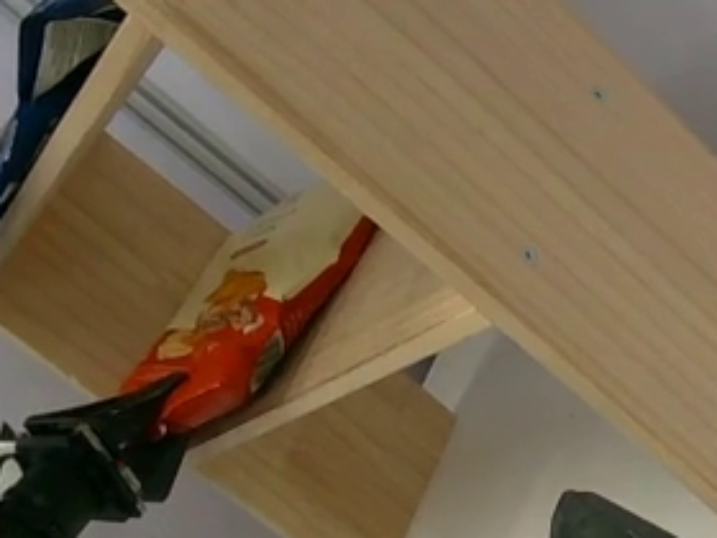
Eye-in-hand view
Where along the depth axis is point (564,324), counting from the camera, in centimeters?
50.9cm

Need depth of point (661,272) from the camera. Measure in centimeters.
56.2cm

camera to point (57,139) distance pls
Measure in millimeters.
541mm

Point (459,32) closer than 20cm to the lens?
no

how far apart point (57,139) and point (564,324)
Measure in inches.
11.2in

